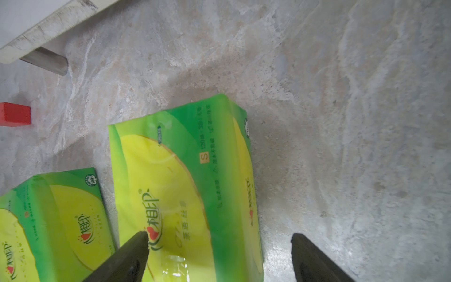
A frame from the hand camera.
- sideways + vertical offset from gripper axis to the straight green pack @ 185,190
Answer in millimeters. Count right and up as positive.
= -21, 23
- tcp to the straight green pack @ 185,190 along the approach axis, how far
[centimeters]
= 1.4
